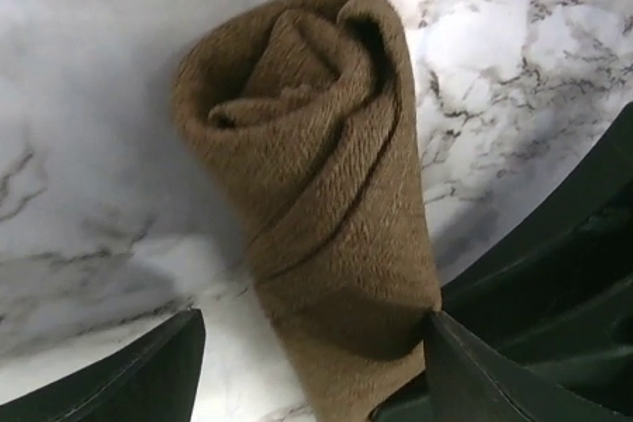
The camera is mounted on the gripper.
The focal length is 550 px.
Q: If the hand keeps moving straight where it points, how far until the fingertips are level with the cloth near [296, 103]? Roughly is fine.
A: 2 cm from the fingertips.
